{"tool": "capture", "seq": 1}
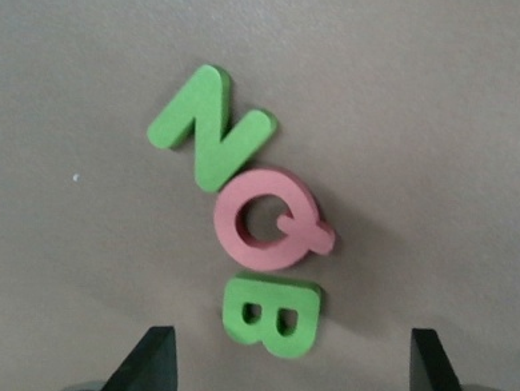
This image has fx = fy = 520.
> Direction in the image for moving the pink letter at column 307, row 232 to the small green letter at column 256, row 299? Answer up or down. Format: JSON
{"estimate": "down"}
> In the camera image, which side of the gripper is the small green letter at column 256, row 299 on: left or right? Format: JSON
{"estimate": "left"}
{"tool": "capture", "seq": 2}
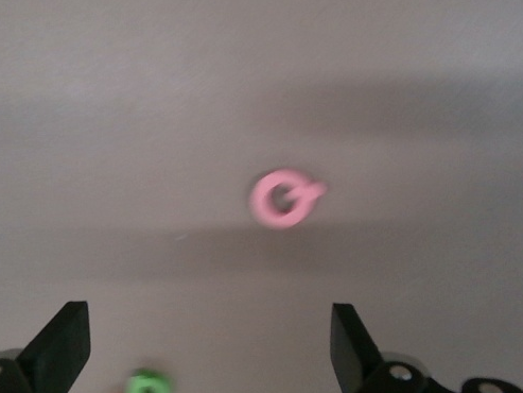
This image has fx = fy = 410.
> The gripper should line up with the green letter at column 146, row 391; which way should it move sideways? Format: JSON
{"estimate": "left"}
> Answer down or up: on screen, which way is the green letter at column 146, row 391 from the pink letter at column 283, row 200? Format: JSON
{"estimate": "down"}
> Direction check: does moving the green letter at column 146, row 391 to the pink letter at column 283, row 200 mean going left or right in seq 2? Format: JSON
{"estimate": "right"}
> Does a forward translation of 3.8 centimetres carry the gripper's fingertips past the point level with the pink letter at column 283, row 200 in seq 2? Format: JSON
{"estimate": false}
